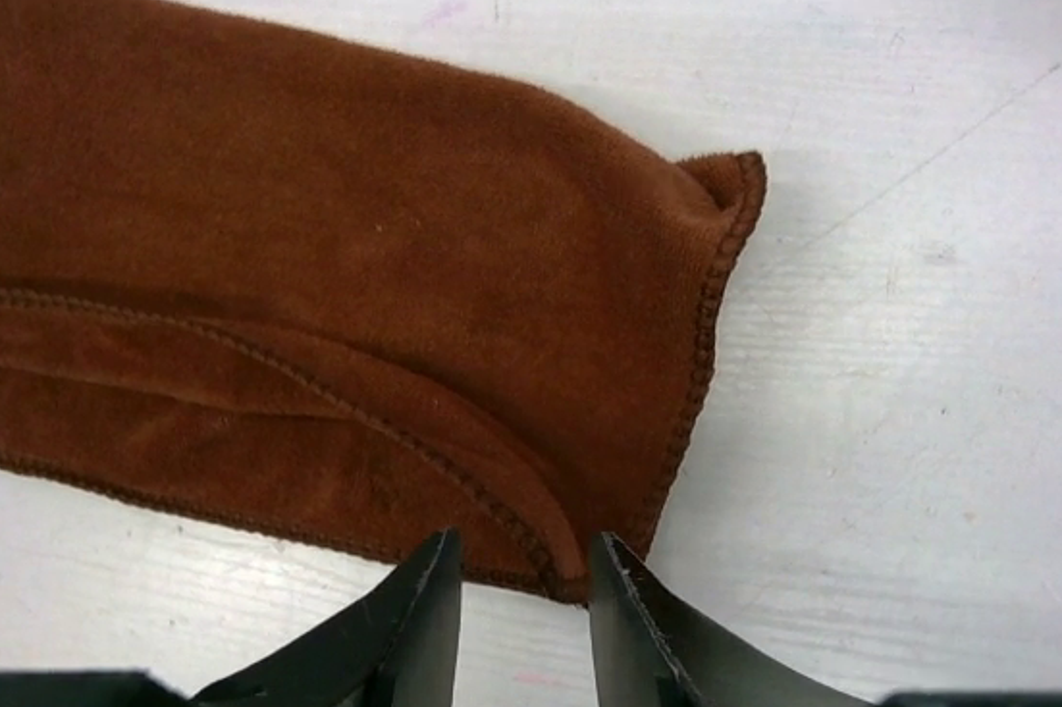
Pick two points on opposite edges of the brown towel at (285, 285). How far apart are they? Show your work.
True size ≈ 14.2 cm
Edges: (231, 525), (341, 42)
Apparent size = √((341 − 231)² + (525 − 42)²) = 495 px
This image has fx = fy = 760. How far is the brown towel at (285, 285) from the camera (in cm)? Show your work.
Depth = focal length × true size ÷ apparent size = 760 × 14.2 ÷ 495 = 21.8 cm
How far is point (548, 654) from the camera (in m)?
0.216
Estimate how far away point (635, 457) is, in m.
0.199
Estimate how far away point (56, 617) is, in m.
0.247
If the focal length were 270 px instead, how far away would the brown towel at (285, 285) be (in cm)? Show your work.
Depth = focal length × true size ÷ apparent size = 270 × 14.2 ÷ 495 = 7.7 cm
